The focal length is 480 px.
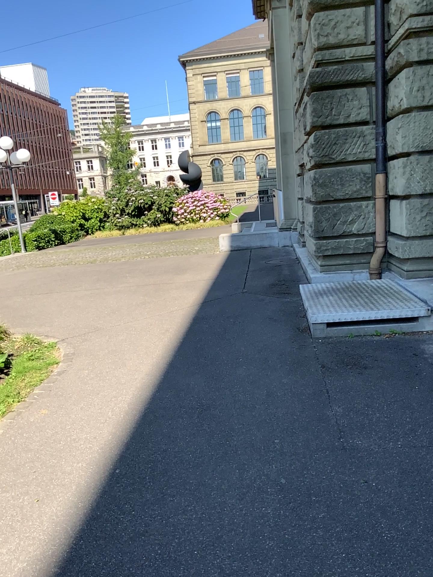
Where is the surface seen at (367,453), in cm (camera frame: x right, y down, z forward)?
(84, 95, 266)

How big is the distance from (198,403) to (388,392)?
135 cm

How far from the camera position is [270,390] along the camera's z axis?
11.8ft

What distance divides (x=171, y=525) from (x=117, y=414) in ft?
4.21

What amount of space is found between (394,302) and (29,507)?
382 centimetres

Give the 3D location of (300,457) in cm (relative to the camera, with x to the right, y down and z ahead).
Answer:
(47, 98, 268)

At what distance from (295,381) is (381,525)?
1626mm

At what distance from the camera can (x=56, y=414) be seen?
3.51 meters

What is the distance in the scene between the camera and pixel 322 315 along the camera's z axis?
4.78 metres

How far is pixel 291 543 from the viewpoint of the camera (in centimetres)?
206

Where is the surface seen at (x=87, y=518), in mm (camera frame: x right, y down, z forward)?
(-627, 1161, 2352)

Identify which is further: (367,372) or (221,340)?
(221,340)

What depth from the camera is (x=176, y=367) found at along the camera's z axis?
423 centimetres

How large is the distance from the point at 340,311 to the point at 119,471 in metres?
2.91

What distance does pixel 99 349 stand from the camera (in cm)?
487

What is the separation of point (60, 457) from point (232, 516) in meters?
1.22

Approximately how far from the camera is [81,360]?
4.60 m

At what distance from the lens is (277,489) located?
243 centimetres

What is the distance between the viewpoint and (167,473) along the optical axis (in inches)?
104
